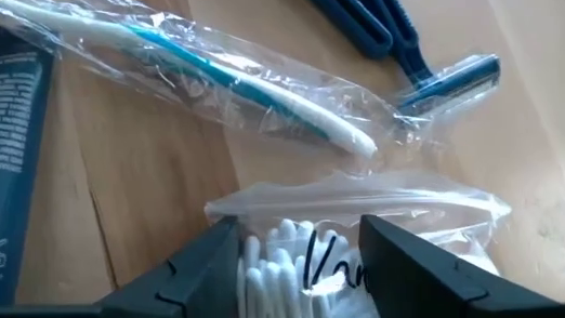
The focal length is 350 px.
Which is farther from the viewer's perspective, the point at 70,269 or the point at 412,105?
the point at 412,105

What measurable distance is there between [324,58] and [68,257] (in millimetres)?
101

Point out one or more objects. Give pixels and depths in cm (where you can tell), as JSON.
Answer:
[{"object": "clear-wrapped toothbrush", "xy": [232, 70]}, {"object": "blue razor", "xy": [426, 65], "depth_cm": 13.2}]

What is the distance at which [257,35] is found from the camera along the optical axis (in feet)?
0.393

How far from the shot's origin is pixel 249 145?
4.25 inches

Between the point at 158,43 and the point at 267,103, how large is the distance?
0.037m

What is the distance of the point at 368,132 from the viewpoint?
0.119m

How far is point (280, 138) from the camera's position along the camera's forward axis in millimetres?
111

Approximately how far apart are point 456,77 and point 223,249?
10.2 cm

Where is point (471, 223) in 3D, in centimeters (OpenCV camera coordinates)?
(6.2, 2.1, 11.7)

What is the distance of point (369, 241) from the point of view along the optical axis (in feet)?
0.315

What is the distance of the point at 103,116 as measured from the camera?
0.331 ft

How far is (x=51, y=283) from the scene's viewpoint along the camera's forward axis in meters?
0.088

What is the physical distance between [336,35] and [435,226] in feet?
0.245

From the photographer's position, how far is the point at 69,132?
0.320 feet

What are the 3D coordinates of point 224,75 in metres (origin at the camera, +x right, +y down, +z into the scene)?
(-0.017, -0.025, 0.105)

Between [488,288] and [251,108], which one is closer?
[488,288]

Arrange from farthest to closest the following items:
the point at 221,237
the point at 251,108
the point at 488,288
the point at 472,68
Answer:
the point at 472,68
the point at 251,108
the point at 221,237
the point at 488,288
